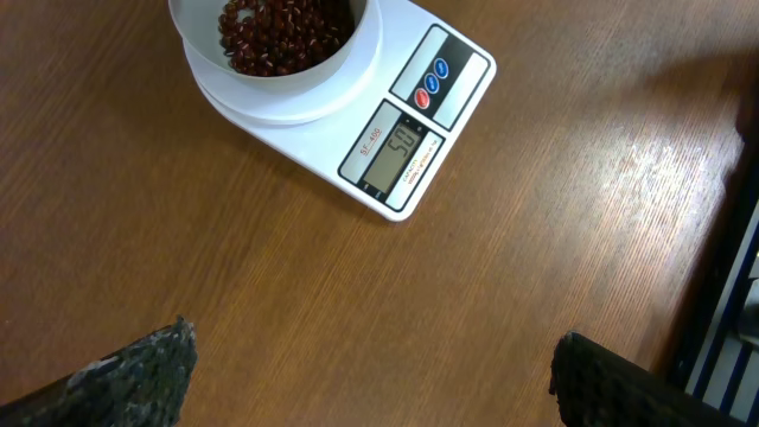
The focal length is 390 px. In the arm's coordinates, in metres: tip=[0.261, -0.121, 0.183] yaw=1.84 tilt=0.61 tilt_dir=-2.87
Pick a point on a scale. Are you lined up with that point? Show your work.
Scale: at (368, 128)
Where the gripper would land, going straight down: (379, 299)
Gap right in the picture ≈ -0.009 m
Gap up in the picture ≈ 0.125 m
Picture right, in the arm's axes = (cos(yaw), sin(yaw)) = (cos(1.84), sin(1.84)) = (-0.266, 0.964)
Picture up, in the arm's axes = (-sin(yaw), cos(yaw)) = (-0.964, -0.266)
Move = gap right × picture right + gap up × picture up = -0.009 × (-0.266, 0.964) + 0.125 × (-0.964, -0.266) = (-0.118, -0.042) m
Target = tip + move = (0.261, -0.121) + (-0.118, -0.042) = (0.143, -0.163) m
Length of the move = √((-0.118)² + (-0.042)²) = 0.125 m
Lined up (within 0.02 m)? 0.125 ≥ 0.02, so no
